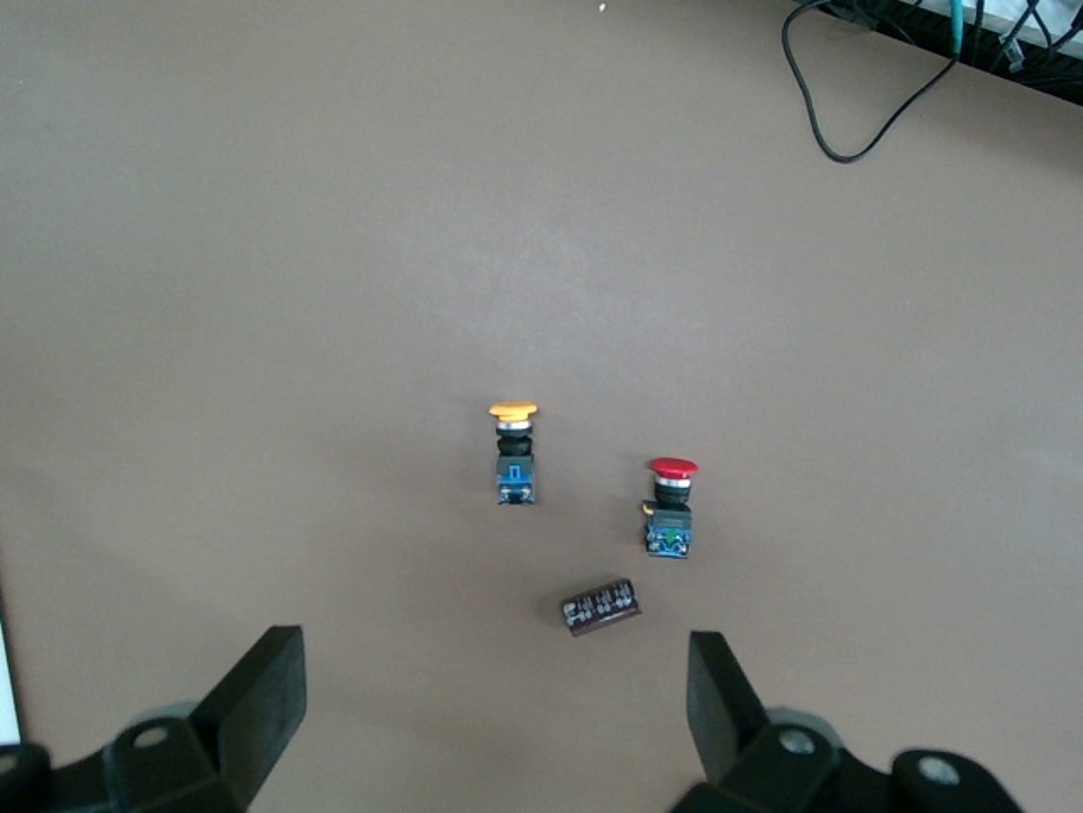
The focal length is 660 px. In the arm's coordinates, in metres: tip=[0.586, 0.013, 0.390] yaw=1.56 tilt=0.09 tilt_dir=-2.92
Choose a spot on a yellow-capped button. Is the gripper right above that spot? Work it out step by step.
Yellow-capped button: pixel (515, 453)
Spot straight below the gripper: (538, 465)
Gap right in the image ~ -0.018 m
Gap up in the image ~ 0.014 m
Image right, in the arm's axes = (cos(yaw), sin(yaw)) = (cos(1.56), sin(1.56)) = (0.011, 1.000)
Image up, in the arm's axes = (-sin(yaw), cos(yaw)) = (-1.000, 0.011)
Move = gap right * image right + gap up * image up = -0.018 * (0.011, 1.000) + 0.014 * (-1.000, 0.011) = (-0.014, -0.018) m
New position = tip + move = (0.586, 0.013) + (-0.014, -0.018) = (0.572, -0.005) m
Distance to move = sqrt((-0.014)**2 + (-0.018)**2) = 0.023 m
Lined up (within 0.02 m)? 0.023 >= 0.02, so no
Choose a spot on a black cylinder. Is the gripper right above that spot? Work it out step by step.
Black cylinder: pixel (603, 603)
Spot straight below the gripper: (538, 465)
Gap right in the image ~ 0.052 m
Gap up in the image ~ -0.111 m
Image right, in the arm's axes = (cos(yaw), sin(yaw)) = (cos(1.56), sin(1.56)) = (0.011, 1.000)
Image up, in the arm's axes = (-sin(yaw), cos(yaw)) = (-1.000, 0.011)
Move = gap right * image right + gap up * image up = 0.052 * (0.011, 1.000) + (-0.111) * (-1.000, 0.011) = (0.112, 0.051) m
New position = tip + move = (0.586, 0.013) + (0.112, 0.051) = (0.698, 0.064) m
Distance to move = sqrt(0.112**2 + 0.051**2) = 0.123 m
Lined up (within 0.02 m)? 0.123 >= 0.02, so no
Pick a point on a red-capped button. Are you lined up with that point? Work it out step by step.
Red-capped button: pixel (669, 505)
Spot straight below the gripper: (538, 465)
Gap right in the image ~ 0.107 m
Gap up in the image ~ -0.032 m
Image right, in the arm's axes = (cos(yaw), sin(yaw)) = (cos(1.56), sin(1.56)) = (0.011, 1.000)
Image up, in the arm's axes = (-sin(yaw), cos(yaw)) = (-1.000, 0.011)
Move = gap right * image right + gap up * image up = 0.107 * (0.011, 1.000) + (-0.032) * (-1.000, 0.011) = (0.033, 0.107) m
New position = tip + move = (0.586, 0.013) + (0.033, 0.107) = (0.619, 0.120) m
Distance to move = sqrt(0.033**2 + 0.107**2) = 0.112 m
Lined up (within 0.02 m)? 0.112 >= 0.02, so no
